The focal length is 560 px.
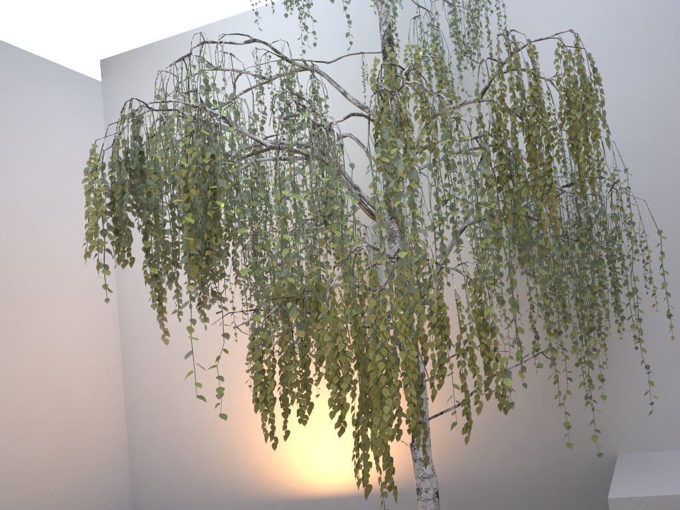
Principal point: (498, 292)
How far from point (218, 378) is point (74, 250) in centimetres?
235

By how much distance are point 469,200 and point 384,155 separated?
1.53 metres

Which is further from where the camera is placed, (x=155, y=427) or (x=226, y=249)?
(x=155, y=427)

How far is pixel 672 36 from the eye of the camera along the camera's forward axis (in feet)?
9.44

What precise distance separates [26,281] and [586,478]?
3418 mm

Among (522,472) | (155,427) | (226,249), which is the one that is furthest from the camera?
(155,427)

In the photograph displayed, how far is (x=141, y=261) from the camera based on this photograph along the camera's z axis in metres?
3.76

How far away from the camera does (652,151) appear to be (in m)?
2.88

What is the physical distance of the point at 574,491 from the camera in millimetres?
2936

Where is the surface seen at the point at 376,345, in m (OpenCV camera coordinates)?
(-0.32, 0.14, 1.47)

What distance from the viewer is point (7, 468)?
9.99ft

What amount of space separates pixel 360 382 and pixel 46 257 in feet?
9.38

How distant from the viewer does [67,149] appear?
360 centimetres

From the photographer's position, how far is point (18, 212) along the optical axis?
10.7 feet

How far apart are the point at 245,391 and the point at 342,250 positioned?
202cm

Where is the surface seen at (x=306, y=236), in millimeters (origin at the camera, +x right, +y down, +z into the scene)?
(-899, -266, 2618)

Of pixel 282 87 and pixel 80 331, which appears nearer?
pixel 282 87

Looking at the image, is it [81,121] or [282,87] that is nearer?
[282,87]

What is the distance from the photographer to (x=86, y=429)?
3487 millimetres

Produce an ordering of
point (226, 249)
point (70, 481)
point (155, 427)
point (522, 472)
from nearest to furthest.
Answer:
1. point (226, 249)
2. point (522, 472)
3. point (70, 481)
4. point (155, 427)

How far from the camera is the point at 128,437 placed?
3.74 meters

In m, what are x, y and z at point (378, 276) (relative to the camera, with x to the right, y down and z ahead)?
(-0.70, -0.10, 3.28)

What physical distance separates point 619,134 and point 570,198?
44 centimetres
